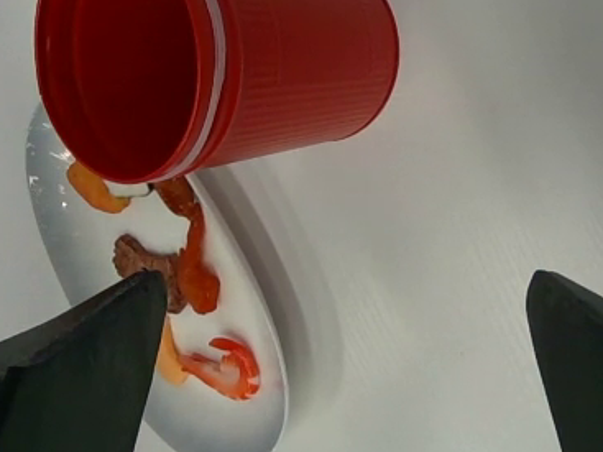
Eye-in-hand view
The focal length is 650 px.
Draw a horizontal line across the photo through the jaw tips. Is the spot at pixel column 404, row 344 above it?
No.

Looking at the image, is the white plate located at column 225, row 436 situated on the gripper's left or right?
Looks like left.

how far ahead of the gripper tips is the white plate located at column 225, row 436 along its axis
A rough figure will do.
I'd say 4 in.

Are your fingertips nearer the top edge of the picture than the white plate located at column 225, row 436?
Yes.

